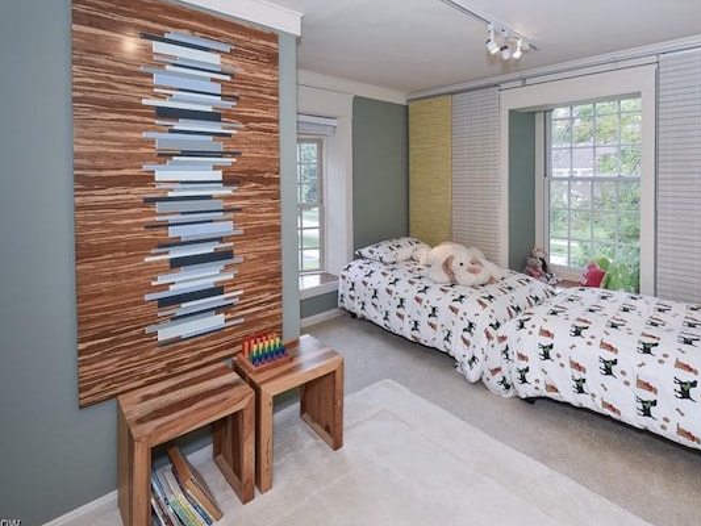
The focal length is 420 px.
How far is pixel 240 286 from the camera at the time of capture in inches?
90.6

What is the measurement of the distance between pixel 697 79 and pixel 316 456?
3561 millimetres

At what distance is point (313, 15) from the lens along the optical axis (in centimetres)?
253

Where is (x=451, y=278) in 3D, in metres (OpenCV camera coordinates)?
(0.84, 0.12, 3.46)

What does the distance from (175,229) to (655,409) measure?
97.0 inches

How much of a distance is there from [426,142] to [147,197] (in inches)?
135

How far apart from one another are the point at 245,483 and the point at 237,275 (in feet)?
3.25

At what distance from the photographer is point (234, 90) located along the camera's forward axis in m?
2.19

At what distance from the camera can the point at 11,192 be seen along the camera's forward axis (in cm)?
164

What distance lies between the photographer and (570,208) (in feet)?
14.0

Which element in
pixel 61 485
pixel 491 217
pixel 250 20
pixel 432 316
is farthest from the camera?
pixel 491 217

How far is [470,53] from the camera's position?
3.29m

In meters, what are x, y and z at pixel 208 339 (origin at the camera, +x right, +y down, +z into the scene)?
(-0.72, 0.39, 2.20)

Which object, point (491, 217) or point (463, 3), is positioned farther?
point (491, 217)

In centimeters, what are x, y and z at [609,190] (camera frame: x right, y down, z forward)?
(246, -69, 392)

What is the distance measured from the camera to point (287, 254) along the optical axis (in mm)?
2518

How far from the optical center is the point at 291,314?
257cm

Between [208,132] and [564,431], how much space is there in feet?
8.17

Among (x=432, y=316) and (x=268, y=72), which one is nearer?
(x=268, y=72)

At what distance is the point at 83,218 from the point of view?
5.86 ft

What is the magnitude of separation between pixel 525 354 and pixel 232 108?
2.15 m

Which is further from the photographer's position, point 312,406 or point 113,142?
point 312,406

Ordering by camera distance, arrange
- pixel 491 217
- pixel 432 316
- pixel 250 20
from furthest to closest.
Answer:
pixel 491 217, pixel 432 316, pixel 250 20
